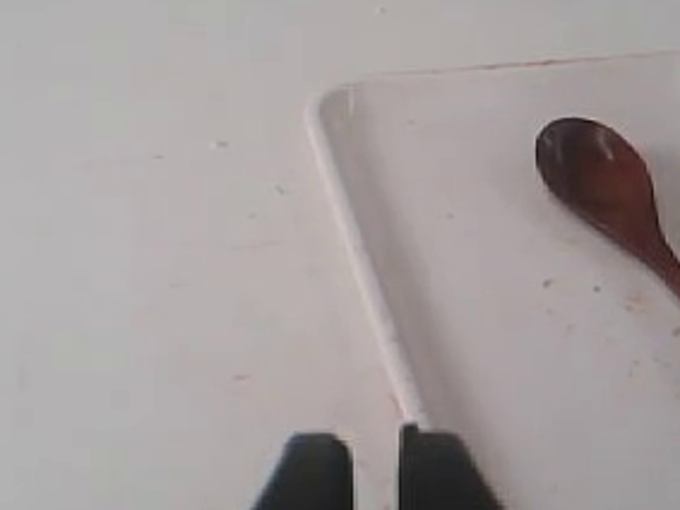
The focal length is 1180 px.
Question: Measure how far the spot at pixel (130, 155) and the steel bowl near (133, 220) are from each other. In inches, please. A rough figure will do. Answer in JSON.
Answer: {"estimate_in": null}

Question: What is the depth value of the spot at pixel (440, 54)? In inches, please. A rough figure will do. Answer in JSON.
Answer: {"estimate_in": 22}

Question: How far apart, point to point, are the white tray near (481, 301) and the spot at pixel (666, 39)? In inches, please. A rough figure will do. Answer in JSON.
Answer: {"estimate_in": 9}

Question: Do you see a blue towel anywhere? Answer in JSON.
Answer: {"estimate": false}

Question: The spot at pixel (563, 155) and the spot at pixel (66, 465): which of them is farther from the lens? Answer in JSON.
Answer: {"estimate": "spot at pixel (563, 155)"}

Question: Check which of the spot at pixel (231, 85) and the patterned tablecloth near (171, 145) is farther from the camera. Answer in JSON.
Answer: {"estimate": null}

